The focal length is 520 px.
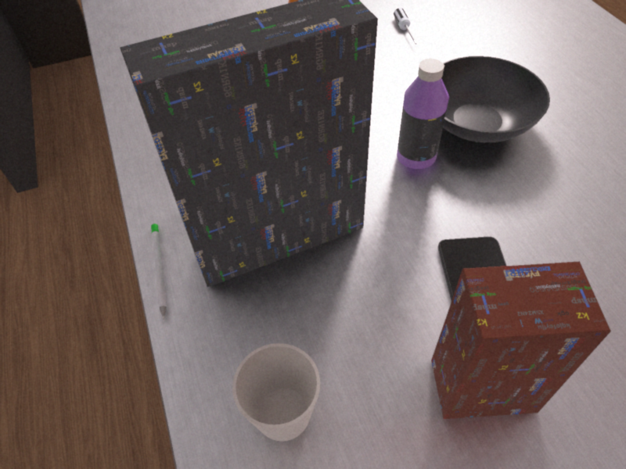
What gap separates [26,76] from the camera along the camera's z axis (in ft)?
6.482

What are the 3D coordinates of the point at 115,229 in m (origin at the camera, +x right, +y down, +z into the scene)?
(-0.585, -0.015, 1.550)

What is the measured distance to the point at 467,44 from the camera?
91.4cm

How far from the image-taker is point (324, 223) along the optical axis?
62.9cm

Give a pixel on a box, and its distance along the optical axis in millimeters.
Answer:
(514,338), 383 millimeters

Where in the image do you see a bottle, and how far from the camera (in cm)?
[422, 116], 66.1 cm

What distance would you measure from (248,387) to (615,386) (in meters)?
0.373

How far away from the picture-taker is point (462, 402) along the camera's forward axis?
0.484m

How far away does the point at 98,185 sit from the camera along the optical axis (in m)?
1.663

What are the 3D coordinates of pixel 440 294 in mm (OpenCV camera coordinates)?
(149, 70, 609)

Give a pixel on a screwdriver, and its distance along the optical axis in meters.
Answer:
[403, 21], 0.933 meters

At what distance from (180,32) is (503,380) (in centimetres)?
40.3

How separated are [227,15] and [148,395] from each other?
2.831 feet

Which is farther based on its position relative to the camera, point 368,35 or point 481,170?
point 481,170

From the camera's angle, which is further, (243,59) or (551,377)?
(551,377)

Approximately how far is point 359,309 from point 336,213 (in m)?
0.116

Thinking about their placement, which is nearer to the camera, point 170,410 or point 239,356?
point 170,410

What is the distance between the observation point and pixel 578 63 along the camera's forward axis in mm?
871

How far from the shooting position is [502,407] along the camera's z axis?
50.2cm

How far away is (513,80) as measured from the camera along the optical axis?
31.31 inches
